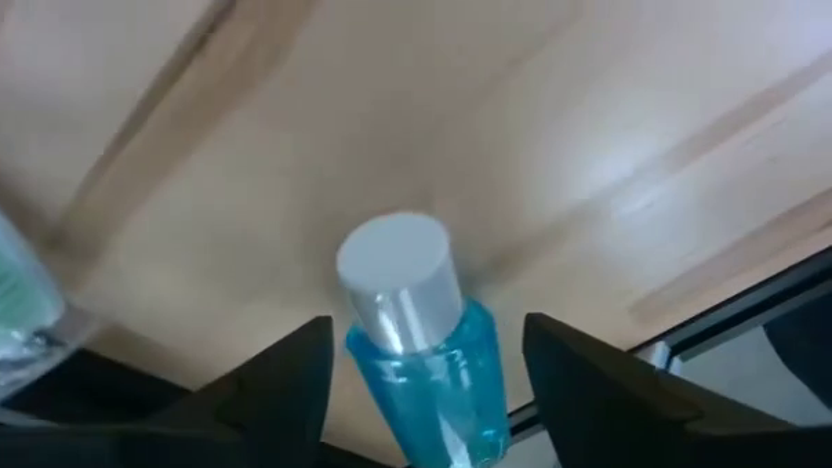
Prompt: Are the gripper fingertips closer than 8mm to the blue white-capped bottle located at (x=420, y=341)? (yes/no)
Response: No.

